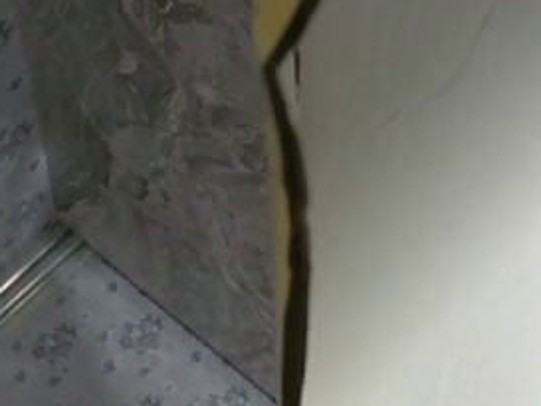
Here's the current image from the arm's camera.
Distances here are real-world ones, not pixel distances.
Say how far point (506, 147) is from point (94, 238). ~66.2 cm
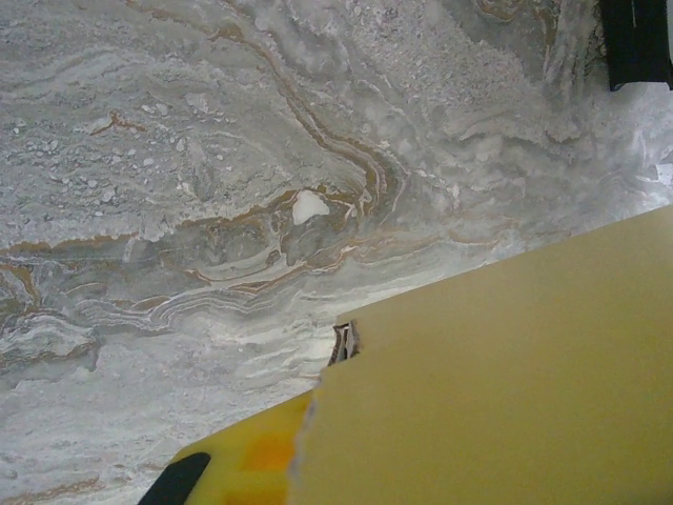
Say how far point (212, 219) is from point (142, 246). ~3.5 cm
